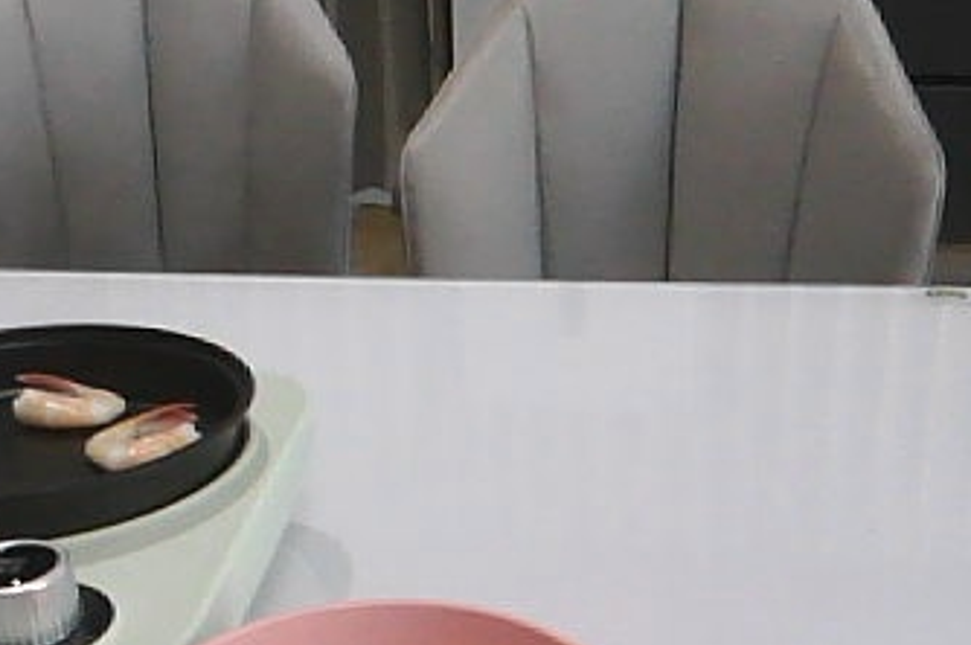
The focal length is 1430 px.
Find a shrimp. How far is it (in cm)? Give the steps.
Location: (56, 402)
Endpoints: (16, 396), (119, 413)
Size in pixels = √((119 − 16)² + (413 − 396)²) = 104 px
True size ≈ 3.9 cm
Distance = focal length × true size / size in pixels = 1430 × 3.9 / 104 = 53.6 cm
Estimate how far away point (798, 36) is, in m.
1.294
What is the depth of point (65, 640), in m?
0.395
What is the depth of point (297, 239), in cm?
177.9
